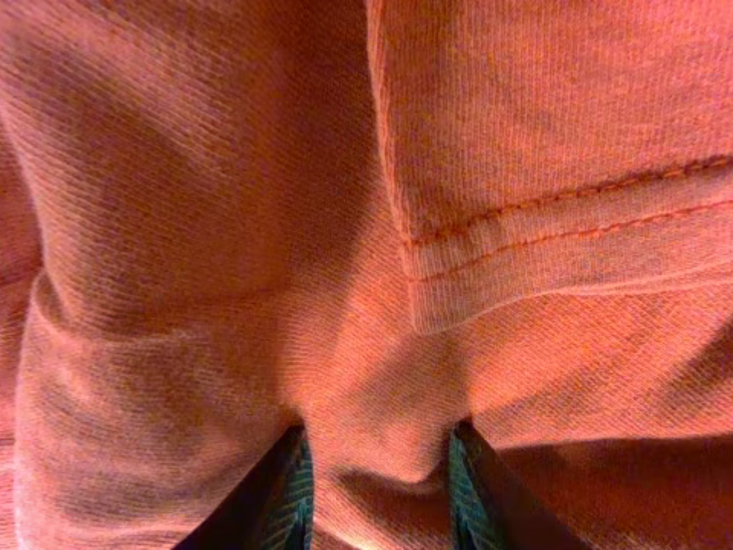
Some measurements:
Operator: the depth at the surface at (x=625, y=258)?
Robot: About 0.076 metres
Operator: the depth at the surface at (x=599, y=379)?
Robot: About 0.087 metres
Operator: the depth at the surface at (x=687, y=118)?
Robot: About 0.069 metres
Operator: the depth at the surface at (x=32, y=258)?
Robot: About 0.097 metres
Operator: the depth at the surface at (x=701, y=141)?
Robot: About 0.070 metres
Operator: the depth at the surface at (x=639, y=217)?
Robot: About 0.074 metres
